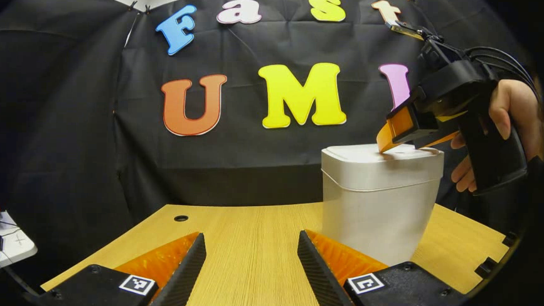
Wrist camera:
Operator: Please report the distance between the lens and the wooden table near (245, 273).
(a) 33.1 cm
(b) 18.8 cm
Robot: a
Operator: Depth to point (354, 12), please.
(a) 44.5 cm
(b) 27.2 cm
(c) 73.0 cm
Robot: c
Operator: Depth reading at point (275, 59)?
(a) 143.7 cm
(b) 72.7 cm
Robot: b
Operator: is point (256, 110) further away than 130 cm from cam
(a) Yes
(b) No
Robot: b
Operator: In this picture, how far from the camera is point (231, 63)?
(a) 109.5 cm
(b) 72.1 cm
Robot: b
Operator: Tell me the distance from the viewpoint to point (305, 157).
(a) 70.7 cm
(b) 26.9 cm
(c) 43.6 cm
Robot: a
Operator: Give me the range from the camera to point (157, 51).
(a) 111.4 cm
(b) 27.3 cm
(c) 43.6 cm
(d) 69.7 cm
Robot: d
